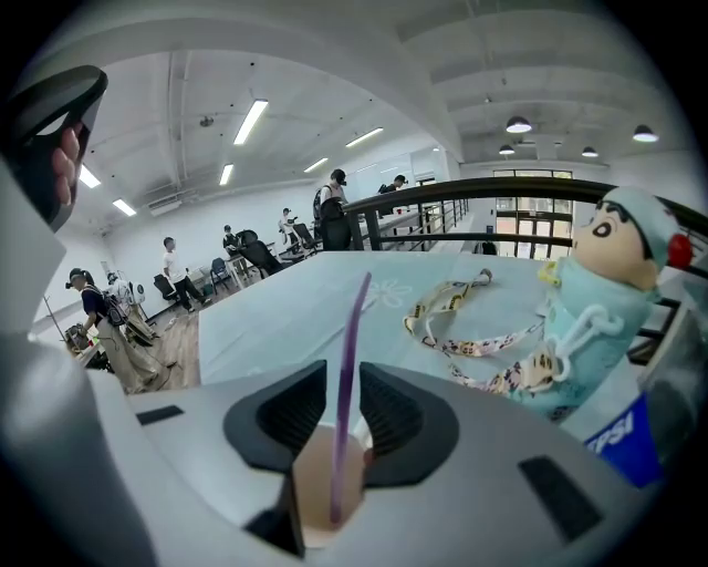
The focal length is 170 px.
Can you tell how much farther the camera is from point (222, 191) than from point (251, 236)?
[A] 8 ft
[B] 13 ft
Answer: A
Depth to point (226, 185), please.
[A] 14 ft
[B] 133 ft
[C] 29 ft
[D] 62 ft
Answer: A
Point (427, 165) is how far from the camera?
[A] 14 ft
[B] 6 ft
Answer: A
